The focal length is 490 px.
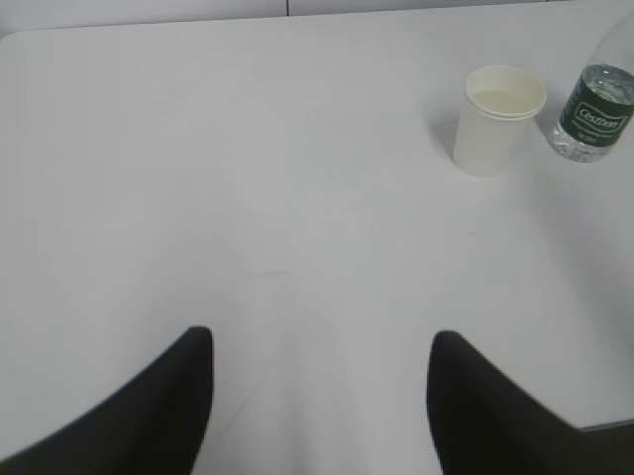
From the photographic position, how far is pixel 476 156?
1.524ft

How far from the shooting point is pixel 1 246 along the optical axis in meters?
0.425

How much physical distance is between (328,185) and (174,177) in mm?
151

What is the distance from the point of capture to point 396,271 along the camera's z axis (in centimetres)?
41.2

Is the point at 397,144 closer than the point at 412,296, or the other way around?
the point at 412,296

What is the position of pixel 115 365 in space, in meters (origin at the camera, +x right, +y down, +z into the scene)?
(-0.147, 0.105, 0.358)

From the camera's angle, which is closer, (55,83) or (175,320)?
(175,320)

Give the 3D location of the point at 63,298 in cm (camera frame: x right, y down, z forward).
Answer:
(-20.2, 6.2, 39.3)

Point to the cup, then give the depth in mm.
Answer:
[498, 119], 418 mm

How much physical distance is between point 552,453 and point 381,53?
610 millimetres

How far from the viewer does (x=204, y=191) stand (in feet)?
1.538

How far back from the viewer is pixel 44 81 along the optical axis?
58.0cm

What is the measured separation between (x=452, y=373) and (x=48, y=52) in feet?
2.242

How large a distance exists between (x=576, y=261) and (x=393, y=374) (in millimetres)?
195

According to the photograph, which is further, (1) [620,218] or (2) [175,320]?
(1) [620,218]

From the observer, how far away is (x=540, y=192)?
473mm

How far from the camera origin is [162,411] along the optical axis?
8.3cm

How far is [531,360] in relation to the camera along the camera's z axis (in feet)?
1.192
